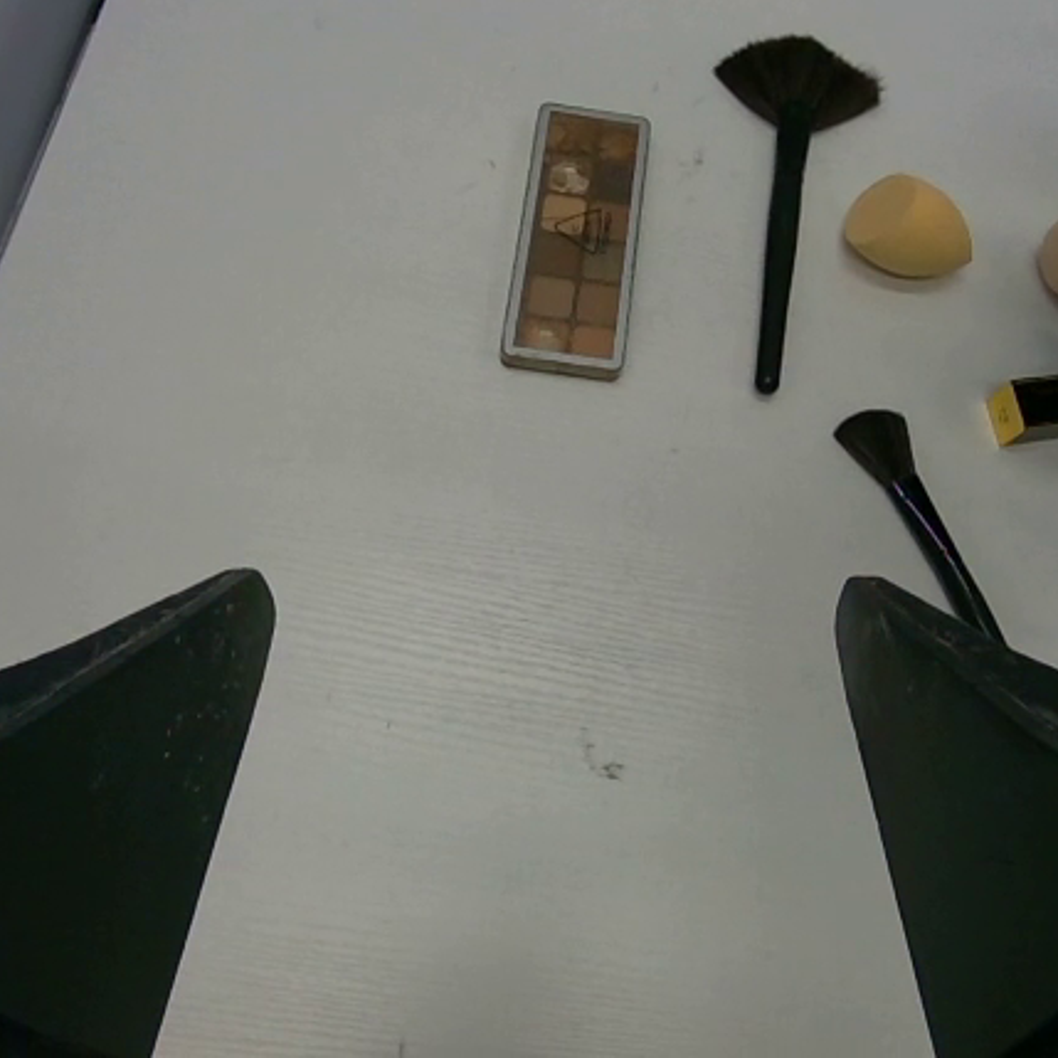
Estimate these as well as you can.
1. For a grab at the centre of this view, which way would the grab be too far relative to the pale sponge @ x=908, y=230, left or right?
a: right
b: left
b
2. Suppose a half-photo thumbnail must include the pale sponge. Which half, right or left, should it show?
a: right
b: left
a
